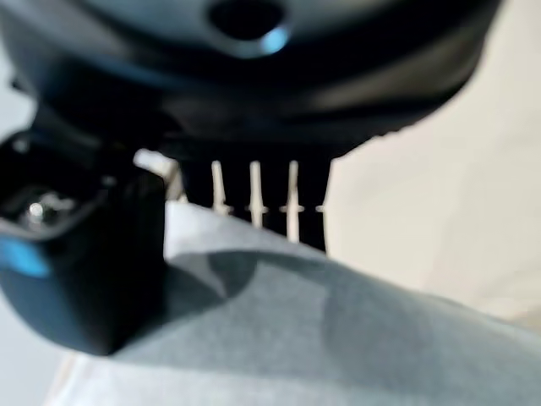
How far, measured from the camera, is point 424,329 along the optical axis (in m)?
0.099

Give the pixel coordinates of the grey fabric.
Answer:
[337,330]

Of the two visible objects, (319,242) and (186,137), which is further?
(319,242)

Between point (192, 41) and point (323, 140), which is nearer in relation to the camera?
point (192, 41)

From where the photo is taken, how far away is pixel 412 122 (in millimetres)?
73

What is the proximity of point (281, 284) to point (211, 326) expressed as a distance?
28mm

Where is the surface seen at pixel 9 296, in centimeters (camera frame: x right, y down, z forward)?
(-7.1, 2.3, 6.9)

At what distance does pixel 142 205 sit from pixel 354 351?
3.46 inches

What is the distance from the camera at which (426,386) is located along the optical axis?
0.087m

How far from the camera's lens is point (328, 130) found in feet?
0.222

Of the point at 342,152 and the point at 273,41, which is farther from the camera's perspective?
the point at 342,152

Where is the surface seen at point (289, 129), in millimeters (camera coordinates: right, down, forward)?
(5, -21, 66)

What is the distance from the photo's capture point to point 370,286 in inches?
4.35

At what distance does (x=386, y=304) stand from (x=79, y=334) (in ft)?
0.361

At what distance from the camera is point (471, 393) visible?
0.087 metres

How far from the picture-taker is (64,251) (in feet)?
0.174

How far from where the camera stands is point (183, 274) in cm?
8.9
